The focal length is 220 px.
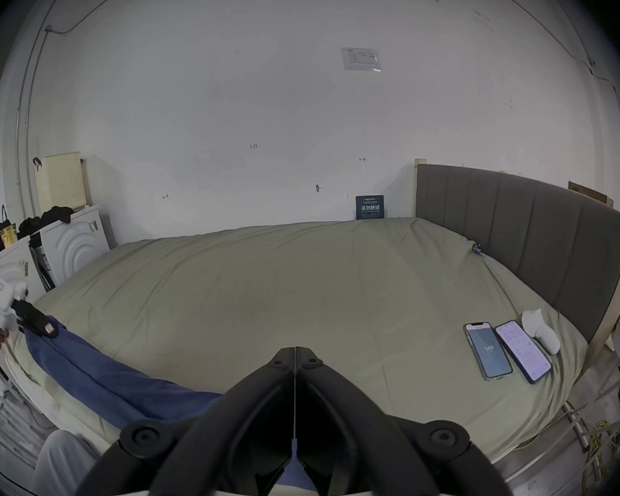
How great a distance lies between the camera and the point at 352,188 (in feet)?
4.039

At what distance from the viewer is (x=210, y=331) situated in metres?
0.418

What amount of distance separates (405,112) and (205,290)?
1.385 metres

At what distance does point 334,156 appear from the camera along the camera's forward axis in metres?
1.163

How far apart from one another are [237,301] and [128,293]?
43.8cm

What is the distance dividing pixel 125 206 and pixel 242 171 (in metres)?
0.976

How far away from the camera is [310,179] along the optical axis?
1207mm

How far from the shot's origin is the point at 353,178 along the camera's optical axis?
1.211 m

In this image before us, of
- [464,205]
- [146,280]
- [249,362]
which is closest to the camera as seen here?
[249,362]

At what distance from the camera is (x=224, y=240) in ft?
3.276

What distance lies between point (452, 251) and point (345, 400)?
0.758m

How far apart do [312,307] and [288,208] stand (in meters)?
0.867

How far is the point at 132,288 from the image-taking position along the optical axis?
58.5 cm

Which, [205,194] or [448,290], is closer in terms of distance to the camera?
[448,290]

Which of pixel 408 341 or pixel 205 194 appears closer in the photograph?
pixel 408 341

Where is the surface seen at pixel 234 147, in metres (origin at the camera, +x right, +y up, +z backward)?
(-0.429, 0.592, -1.117)

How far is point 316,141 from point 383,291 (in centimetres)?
95.0

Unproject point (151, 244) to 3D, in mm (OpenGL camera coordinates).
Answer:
(-954, 32, -1065)

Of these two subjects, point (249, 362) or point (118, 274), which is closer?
point (249, 362)

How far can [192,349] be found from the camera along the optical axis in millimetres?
365

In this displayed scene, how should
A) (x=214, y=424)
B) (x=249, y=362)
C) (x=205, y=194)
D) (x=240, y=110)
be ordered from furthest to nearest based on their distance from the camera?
(x=205, y=194)
(x=240, y=110)
(x=249, y=362)
(x=214, y=424)

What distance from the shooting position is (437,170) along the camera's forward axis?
35.36 inches

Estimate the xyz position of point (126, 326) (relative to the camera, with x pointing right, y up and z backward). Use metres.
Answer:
(-0.485, -0.205, -0.404)
